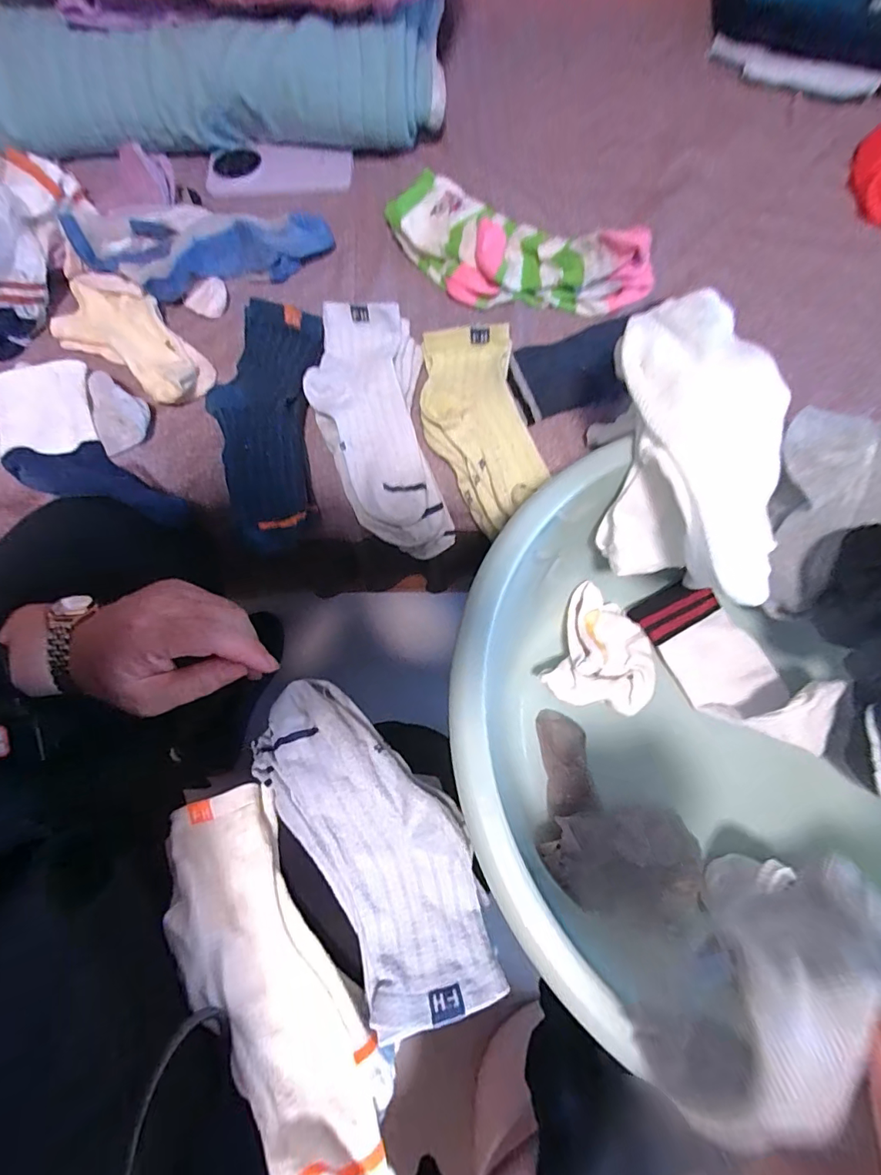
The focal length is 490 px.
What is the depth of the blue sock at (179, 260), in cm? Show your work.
Opposite edges: (71, 248), (335, 245)
True size ≈ 25.6 cm
Apparent size = sqrt((335 - 71)^2 + (248 - 245)^2) = 264 px
Depth = focal length * true size / apparent size = 490 * 25.6 / 264 = 47.5 cm
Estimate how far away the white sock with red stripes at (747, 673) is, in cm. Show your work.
Opposite edges: (631, 608), (831, 741)
True size ≈ 19.7 cm
Apparent size = sqrt((831 - 631)^2 + (741 - 608)^2) = 240 px
Depth = focal length * true size / apparent size = 490 * 19.7 / 240 = 40.2 cm
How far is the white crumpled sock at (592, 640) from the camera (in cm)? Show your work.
Opposite edges: (599, 589), (558, 699)
True size ≈ 9.9 cm
Apparent size = sqrt((599 - 558)^2 + (699 - 589)^2) = 117 px
Depth = focal length * true size / apparent size = 490 * 9.9 / 117 = 41.5 cm
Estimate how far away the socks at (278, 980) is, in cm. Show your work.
Opposite edges: (189, 803), (347, 1174)
True size ≈ 22.3 cm
Apparent size = sqrt((347 - 189)^2 + (1174 - 803)^2) = 403 px
Depth = focal length * true size / apparent size = 490 * 22.3 / 403 = 27.1 cm
